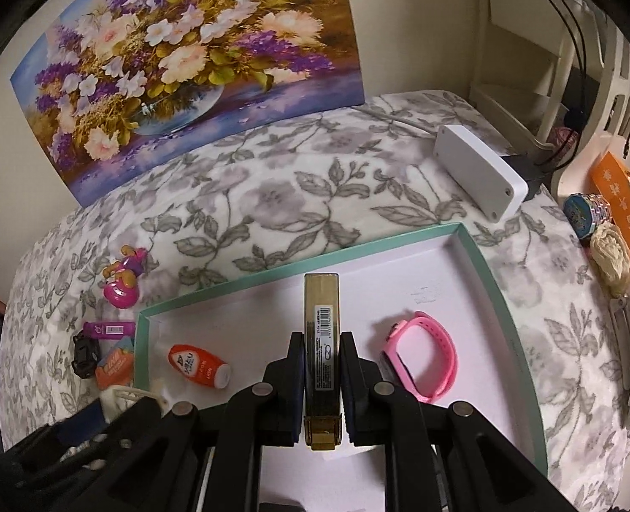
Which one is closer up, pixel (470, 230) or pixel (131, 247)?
pixel (470, 230)
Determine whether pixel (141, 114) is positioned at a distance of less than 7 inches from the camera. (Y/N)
N
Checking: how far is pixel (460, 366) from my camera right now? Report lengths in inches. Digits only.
6.0
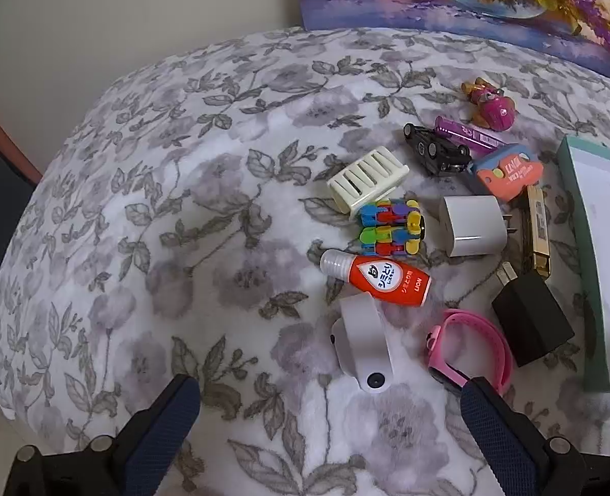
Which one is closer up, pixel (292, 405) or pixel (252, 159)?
pixel (292, 405)
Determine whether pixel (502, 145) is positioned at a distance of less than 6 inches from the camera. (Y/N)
N
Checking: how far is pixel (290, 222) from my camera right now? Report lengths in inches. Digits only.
9.9
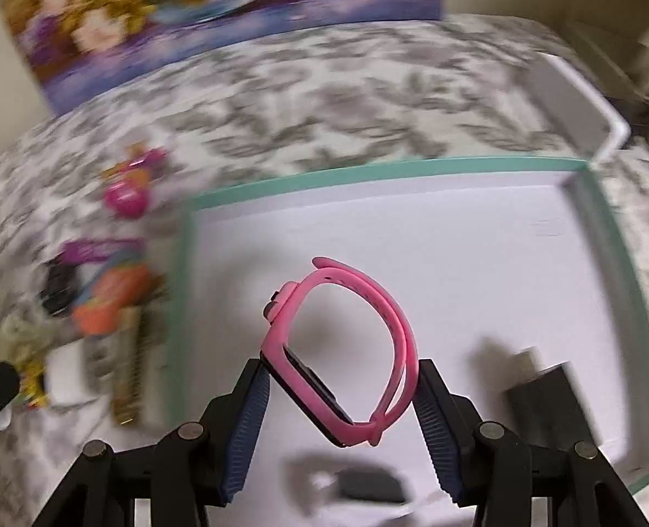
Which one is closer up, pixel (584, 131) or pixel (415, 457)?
pixel (415, 457)
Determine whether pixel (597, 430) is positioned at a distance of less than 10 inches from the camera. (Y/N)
Y
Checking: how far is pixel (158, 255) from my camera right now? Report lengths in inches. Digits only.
9.0
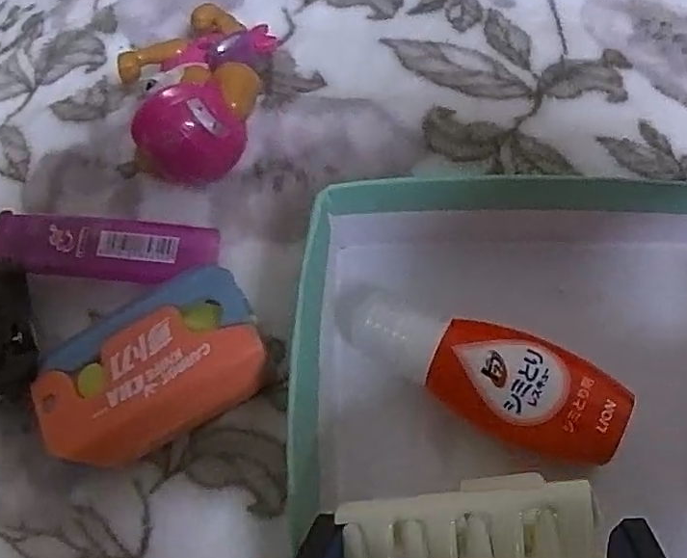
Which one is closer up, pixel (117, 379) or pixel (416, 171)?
pixel (117, 379)
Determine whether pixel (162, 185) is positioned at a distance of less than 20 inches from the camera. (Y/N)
Y
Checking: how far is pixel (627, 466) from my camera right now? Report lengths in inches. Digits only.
5.6
